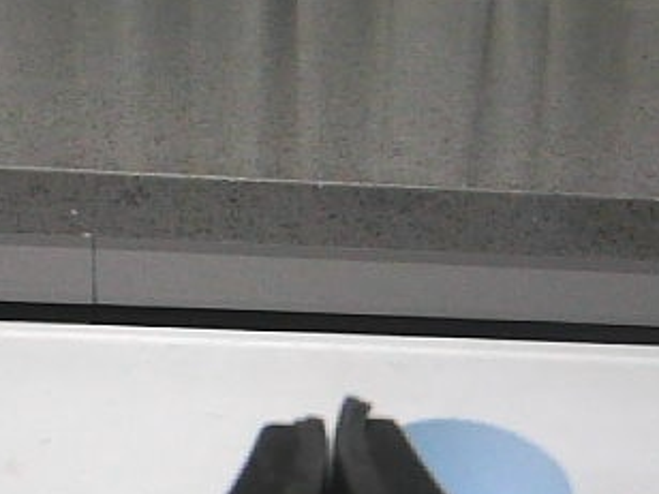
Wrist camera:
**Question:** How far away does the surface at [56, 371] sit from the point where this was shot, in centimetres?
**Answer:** 54.9 centimetres

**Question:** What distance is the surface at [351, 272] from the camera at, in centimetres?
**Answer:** 59.5 centimetres

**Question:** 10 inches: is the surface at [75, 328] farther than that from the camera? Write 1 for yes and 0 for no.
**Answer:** 1

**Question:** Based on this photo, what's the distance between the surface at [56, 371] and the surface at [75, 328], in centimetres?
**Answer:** 4.4 centimetres

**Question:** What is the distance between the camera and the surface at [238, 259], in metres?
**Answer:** 0.590 metres

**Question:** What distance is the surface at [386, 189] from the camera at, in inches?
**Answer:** 22.0 inches

